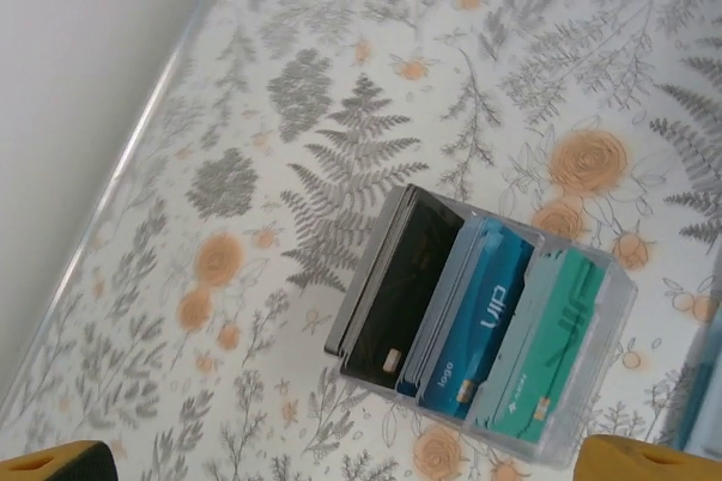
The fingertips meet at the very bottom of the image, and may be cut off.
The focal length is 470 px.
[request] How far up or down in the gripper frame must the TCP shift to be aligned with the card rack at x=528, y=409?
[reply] For the arm to point straight at the card rack at x=528, y=409, its up/down shift in gripper coordinates is 75 millimetres down.
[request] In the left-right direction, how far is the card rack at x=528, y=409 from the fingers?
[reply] For the card rack at x=528, y=409: 89 millimetres to the right.
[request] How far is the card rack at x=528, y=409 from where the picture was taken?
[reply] About 221 millimetres.
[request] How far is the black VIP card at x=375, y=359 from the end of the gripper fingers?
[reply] The gap is 135 millimetres.
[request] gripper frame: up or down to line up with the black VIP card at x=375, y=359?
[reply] For pointing at the black VIP card at x=375, y=359, the required vertical shift in gripper coordinates is down.
